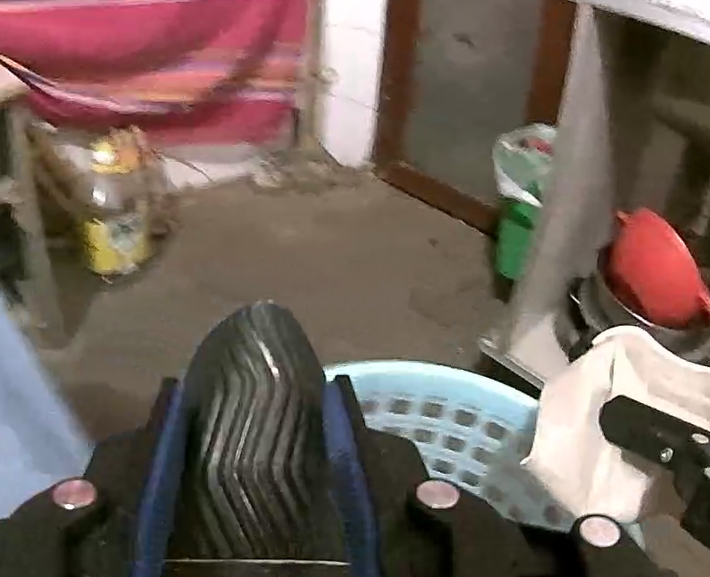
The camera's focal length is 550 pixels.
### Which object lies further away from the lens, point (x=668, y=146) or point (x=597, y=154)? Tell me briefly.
My answer is point (x=668, y=146).

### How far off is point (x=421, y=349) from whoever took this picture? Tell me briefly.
Depth: 118.5cm.

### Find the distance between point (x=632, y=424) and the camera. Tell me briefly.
It's 18.5cm away.

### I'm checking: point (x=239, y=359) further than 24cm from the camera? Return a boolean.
false

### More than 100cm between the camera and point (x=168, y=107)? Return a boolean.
true

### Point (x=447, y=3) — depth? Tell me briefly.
That's 143.0cm.

